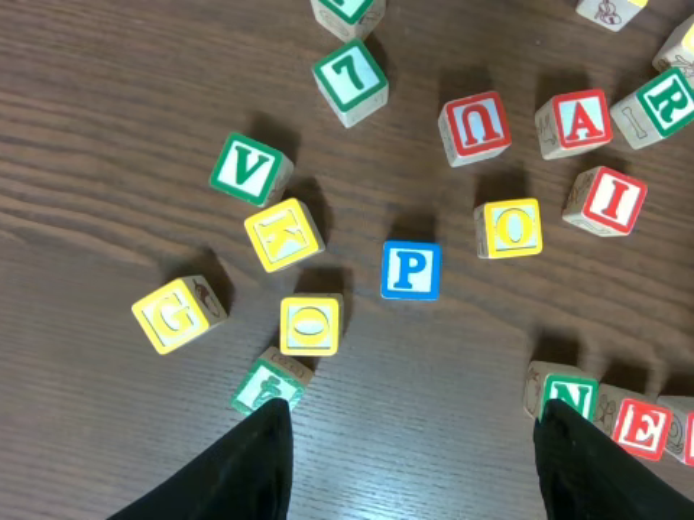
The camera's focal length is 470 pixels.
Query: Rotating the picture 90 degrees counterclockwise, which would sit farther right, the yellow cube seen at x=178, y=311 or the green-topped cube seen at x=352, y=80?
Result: the yellow cube
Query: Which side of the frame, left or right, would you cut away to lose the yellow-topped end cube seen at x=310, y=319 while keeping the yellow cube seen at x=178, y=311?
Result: right
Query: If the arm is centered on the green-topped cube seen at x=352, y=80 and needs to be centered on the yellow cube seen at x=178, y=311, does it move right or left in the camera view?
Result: left
